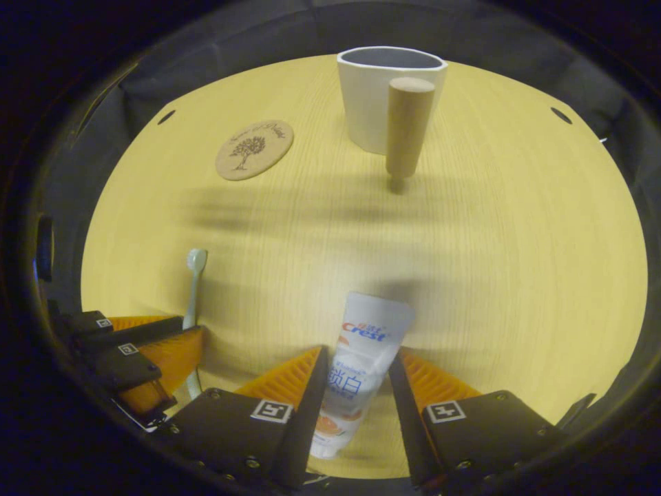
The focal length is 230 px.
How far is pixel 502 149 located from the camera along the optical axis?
0.495 ft

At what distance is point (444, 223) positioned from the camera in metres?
0.147

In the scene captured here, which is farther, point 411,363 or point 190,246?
point 190,246

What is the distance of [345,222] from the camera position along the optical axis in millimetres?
163

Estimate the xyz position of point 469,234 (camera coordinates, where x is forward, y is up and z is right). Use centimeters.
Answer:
(14.1, 1.2, 10.3)

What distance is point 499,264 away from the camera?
130 mm

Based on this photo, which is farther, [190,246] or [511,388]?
[190,246]

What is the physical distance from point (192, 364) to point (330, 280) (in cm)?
14.6

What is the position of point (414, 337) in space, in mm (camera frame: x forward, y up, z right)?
(132, -70, 56)

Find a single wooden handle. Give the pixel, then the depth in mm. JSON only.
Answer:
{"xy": [405, 124], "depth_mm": 93}

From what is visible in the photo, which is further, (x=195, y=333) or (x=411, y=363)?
(x=195, y=333)

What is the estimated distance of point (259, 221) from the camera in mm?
178

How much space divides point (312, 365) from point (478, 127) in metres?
0.286

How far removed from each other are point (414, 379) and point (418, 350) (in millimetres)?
44

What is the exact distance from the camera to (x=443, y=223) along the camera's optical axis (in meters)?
0.147

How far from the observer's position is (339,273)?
0.154 m

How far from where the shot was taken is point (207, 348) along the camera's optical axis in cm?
15.9

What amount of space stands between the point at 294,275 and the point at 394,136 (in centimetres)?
12.5
